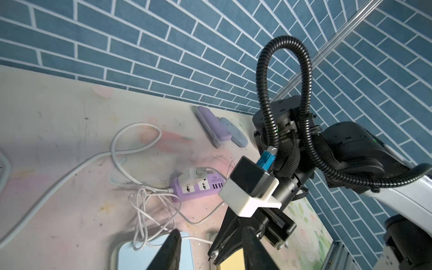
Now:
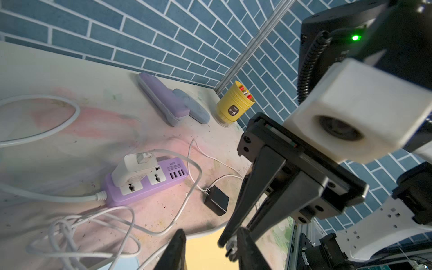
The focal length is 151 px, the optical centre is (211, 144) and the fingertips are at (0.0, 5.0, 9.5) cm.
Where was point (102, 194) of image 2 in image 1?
[171, 190]
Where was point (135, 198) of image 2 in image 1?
[189, 197]
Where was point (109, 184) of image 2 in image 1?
[176, 184]
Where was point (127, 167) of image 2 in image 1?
[190, 175]
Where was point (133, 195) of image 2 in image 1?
[188, 194]
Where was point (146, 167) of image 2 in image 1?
[200, 177]
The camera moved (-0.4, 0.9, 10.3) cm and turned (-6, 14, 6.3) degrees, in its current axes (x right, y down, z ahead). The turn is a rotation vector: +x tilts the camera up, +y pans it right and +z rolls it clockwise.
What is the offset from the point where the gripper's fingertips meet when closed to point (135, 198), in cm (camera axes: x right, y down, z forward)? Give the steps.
Match in image 1: (189, 197)
Lens distortion: small
Corrected for the turn = (189, 197) rotated by (6, -14, -6.3) degrees = (156, 187)
Shift in x = 156 - 135 = 21 px
Pixels from centre = 156 - 211 = -55 px
Depth = (focal length * move right - pixels from centre * move ahead) / shift = (151 * (-0.4) - (-55) * 10.3) / 21 = (-60.4 - (-566.5)) / 21 = 506.1 / 21 = 24.1 cm
Right of the camera: about -12.0 cm
Down from the camera: about 8.0 cm
From the fingertips = (right, down, depth) - fingertips = (-12.0, 8.0, 24.1) - (0.0, 5.0, 9.5) = (-12.0, 3.0, 14.6) cm
Would closing now pinch that exact spot? no
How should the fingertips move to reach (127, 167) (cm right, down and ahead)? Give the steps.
Match in image 1: (190, 175)
Lens distortion: small
Corrected for the turn = (190, 175) rotated by (6, -14, -6.3) degrees = (154, 165)
Shift in x = 154 - 127 = 27 px
Pixels from centre = 154 - 211 = -57 px
Depth = (focal length * move right - pixels from centre * move ahead) / shift = (151 * (-0.4) - (-57) * 10.3) / 27 = (-60.4 - (-587.1)) / 27 = 526.7 / 27 = 19.5 cm
Right of the camera: about -10.7 cm
Down from the camera: about 2.7 cm
From the fingertips = (right, down, depth) - fingertips = (-10.7, 2.7, 19.5) - (0.0, 5.0, 9.5) = (-10.7, -2.3, 10.0) cm
Would closing now pinch that exact spot? no
